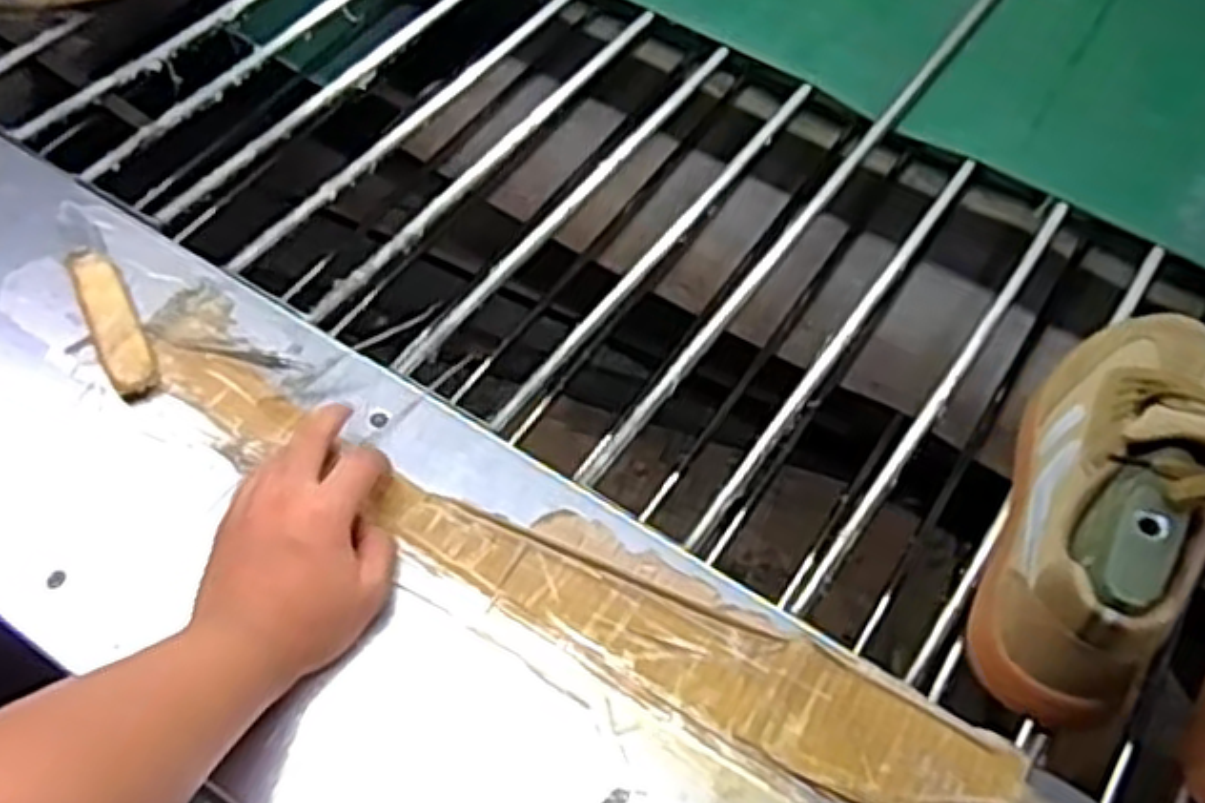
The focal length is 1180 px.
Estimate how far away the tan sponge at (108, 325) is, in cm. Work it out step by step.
Edges: (82, 251), (144, 399)
Physical size ≈ 9.7 cm
Size in pixels = √((144 − 82)² + (399 − 251)²) = 160 px
Distance = focal length × physical size ÷ size in pixels = 1180 × 9.7 ÷ 160 = 71.5 cm
